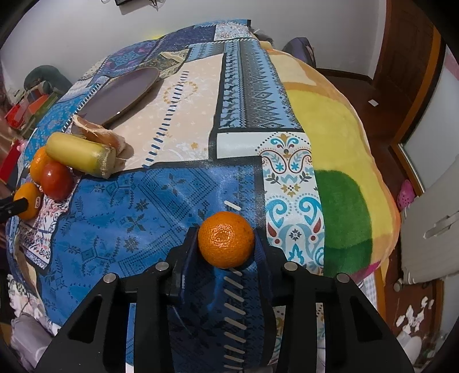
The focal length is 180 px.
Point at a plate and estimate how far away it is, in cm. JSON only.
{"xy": [120, 93], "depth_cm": 26.7}
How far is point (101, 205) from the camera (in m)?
0.146
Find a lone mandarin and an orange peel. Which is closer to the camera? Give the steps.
Lone mandarin: pixel (226, 239), depth ≈ 10.1 cm
Orange peel: pixel (97, 132), depth ≈ 14.9 cm
Comparison: 10.1 < 14.9
Closer: lone mandarin
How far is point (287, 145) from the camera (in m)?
0.143
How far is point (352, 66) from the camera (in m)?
1.130
